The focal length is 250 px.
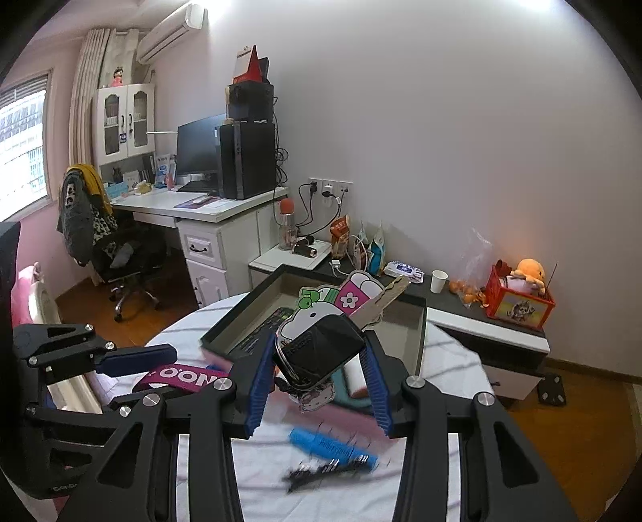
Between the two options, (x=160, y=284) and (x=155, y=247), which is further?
(x=160, y=284)

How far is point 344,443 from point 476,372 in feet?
0.77

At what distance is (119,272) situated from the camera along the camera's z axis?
1.24 metres

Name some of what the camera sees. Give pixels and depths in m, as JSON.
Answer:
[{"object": "black clip", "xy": [317, 470], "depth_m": 0.203}, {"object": "black key fob", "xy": [321, 353], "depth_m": 0.108}, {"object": "blue tube", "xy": [333, 446], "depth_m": 0.225}, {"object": "metal key", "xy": [385, 297], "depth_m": 0.126}]

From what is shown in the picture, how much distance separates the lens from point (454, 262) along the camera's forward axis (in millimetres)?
1057

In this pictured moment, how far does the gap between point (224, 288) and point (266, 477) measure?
970mm

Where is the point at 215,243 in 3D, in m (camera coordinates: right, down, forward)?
(-0.423, -0.132, 0.970)

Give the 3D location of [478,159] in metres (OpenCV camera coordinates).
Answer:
(0.691, -0.494, 0.804)

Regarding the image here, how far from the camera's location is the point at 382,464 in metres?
0.21

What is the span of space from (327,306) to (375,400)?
0.183 feet

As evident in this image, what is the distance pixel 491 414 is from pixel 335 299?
0.10 m

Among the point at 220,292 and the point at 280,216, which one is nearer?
the point at 220,292

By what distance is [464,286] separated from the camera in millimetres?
987

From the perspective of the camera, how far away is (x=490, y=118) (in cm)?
68.8

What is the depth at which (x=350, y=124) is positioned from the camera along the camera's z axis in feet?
3.29

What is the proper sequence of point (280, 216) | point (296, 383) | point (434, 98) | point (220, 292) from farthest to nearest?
point (280, 216)
point (220, 292)
point (434, 98)
point (296, 383)

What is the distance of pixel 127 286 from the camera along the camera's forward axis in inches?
55.84

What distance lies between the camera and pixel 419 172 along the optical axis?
0.97 meters
